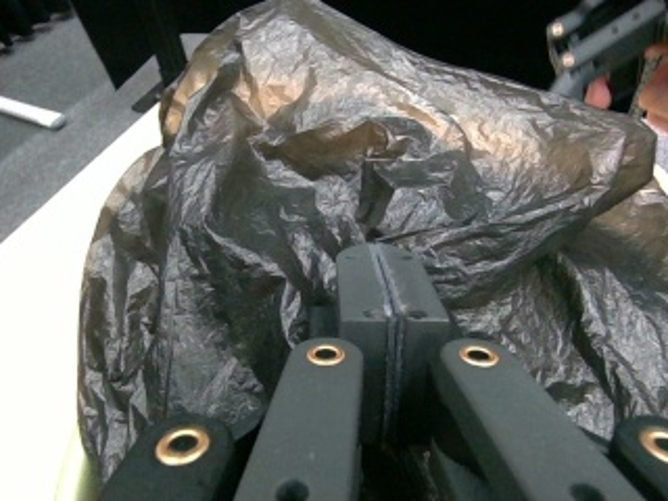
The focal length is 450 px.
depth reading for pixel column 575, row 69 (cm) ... 21.4
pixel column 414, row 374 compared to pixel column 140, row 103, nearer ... pixel column 414, row 374
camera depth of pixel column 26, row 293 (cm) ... 40.7
